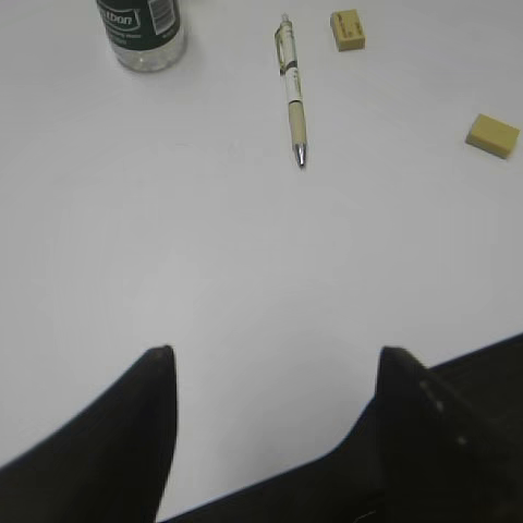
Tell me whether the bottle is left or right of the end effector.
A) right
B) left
B) left
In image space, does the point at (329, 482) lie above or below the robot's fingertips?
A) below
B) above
A) below
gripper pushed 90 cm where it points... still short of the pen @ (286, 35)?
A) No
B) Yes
A) No
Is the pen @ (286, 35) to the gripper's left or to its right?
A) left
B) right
B) right
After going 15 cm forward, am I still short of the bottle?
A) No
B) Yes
B) Yes
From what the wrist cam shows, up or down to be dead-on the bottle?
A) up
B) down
A) up
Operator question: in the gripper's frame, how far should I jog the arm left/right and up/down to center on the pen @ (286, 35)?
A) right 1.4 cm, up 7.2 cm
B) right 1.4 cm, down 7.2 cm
A) right 1.4 cm, up 7.2 cm
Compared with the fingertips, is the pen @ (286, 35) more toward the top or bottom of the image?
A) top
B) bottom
A) top
